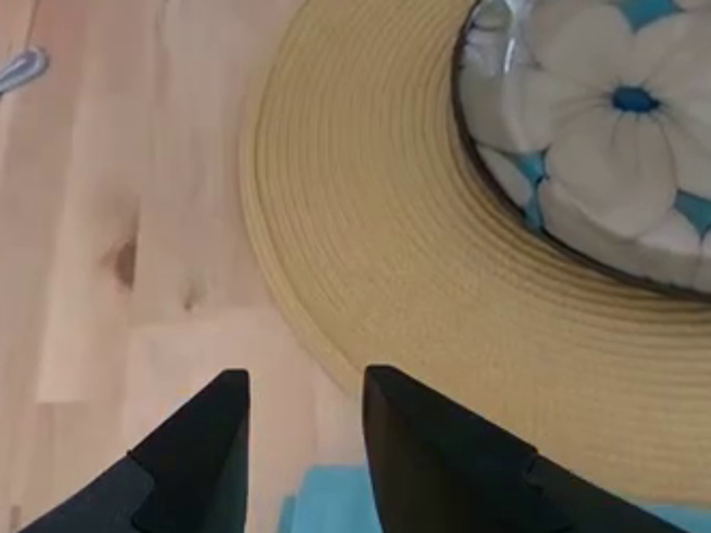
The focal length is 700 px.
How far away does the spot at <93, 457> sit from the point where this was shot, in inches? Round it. 11 inches.
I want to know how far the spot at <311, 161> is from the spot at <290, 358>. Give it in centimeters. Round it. 10 centimeters.
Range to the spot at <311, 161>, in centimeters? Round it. 35 centimeters.
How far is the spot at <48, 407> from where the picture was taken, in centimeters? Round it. 30 centimeters.
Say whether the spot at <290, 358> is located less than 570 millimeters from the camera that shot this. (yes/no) Yes.
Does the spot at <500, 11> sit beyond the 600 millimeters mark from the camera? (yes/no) No.
